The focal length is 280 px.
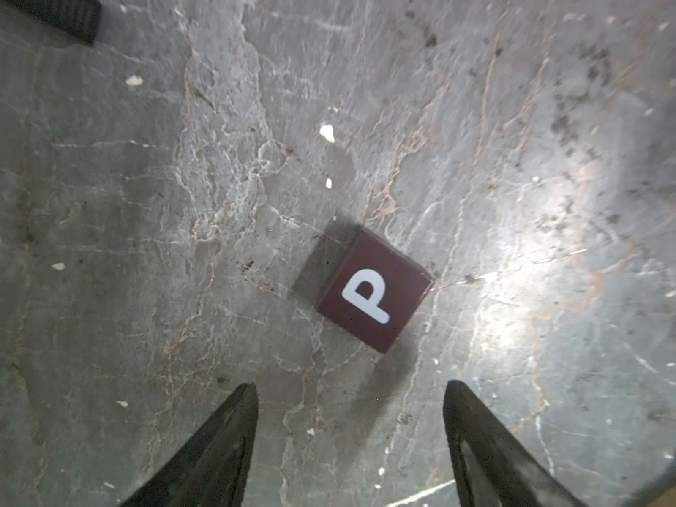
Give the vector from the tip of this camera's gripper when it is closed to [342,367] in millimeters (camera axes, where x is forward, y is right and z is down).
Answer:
(18, -2, -4)

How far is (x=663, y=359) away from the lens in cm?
10.6

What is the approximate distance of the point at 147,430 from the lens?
126mm

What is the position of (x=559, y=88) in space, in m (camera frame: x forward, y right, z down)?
(0.091, 0.076, -0.052)

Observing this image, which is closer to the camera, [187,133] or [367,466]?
[187,133]

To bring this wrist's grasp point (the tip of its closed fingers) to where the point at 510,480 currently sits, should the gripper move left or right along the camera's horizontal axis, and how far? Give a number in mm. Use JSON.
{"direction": "right", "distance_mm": 32}

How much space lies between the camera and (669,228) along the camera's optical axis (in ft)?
0.318

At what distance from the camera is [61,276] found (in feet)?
0.377

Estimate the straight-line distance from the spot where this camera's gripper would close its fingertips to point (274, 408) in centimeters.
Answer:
4.0

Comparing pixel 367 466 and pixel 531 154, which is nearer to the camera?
pixel 531 154

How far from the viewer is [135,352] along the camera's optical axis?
4.69 inches

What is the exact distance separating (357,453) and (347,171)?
4.28 inches

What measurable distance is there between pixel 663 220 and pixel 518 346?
6.6 cm

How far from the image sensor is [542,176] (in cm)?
9.6

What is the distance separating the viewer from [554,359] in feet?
0.358

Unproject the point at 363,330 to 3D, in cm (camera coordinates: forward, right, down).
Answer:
(9.6, 0.9, 2.4)

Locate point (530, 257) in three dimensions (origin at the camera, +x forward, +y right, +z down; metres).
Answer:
(0.102, 0.072, 0.001)

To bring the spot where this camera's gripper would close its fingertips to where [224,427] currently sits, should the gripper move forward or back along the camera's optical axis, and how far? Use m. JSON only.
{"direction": "back", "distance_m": 0.021}

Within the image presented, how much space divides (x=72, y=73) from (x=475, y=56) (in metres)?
0.138

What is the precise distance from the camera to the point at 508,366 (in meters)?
0.111

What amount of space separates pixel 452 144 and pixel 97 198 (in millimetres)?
130

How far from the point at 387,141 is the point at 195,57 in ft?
0.232

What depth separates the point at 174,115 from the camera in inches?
3.96

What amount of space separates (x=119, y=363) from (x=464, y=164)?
152mm

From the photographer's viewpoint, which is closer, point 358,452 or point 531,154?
point 531,154
